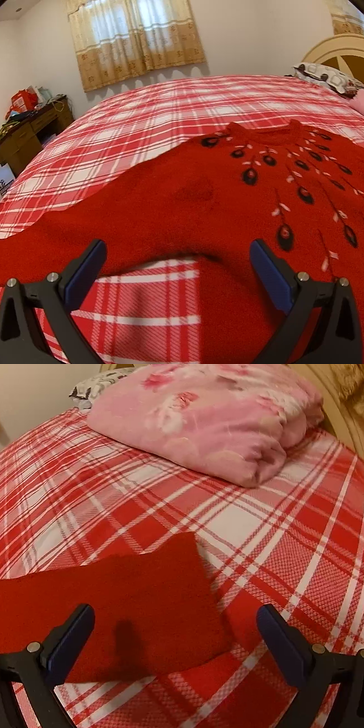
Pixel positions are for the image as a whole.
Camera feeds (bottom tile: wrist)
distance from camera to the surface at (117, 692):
99 mm
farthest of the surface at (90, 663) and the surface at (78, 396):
the surface at (78, 396)
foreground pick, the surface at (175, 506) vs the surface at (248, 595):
the surface at (248, 595)
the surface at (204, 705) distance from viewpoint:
90 mm
